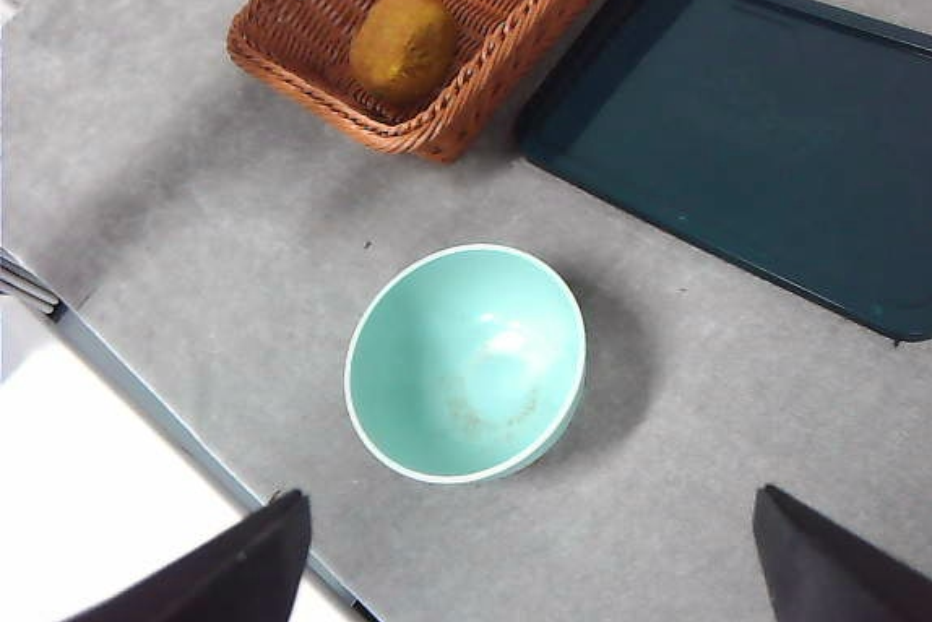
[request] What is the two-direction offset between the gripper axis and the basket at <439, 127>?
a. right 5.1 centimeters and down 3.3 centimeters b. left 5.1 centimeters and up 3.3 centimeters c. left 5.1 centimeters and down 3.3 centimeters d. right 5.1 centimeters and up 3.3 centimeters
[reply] b
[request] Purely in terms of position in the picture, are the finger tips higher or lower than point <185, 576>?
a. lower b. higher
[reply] b
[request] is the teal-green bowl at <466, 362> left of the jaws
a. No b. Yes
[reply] b
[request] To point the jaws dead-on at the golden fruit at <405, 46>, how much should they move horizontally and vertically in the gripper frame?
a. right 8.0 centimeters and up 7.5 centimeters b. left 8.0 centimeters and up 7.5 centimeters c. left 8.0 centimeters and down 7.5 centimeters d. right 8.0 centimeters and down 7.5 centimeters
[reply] b
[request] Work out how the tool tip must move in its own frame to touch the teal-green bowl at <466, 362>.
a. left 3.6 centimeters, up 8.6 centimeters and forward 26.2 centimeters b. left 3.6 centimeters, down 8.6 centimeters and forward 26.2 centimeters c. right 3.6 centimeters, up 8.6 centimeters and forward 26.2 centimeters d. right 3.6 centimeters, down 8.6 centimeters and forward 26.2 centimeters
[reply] b
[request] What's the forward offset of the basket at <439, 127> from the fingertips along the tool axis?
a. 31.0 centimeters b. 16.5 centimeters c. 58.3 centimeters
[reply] a
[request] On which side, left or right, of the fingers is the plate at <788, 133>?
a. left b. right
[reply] b
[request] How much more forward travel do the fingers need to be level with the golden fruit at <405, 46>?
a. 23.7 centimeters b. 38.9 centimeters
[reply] b
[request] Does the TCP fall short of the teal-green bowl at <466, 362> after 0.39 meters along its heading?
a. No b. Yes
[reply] a
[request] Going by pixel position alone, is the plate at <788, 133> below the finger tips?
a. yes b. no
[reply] b
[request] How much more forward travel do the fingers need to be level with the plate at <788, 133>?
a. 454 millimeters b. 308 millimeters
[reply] b
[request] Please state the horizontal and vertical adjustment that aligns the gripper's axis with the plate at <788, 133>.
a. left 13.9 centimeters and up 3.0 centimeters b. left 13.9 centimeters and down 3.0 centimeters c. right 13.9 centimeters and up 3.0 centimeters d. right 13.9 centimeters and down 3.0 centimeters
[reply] c
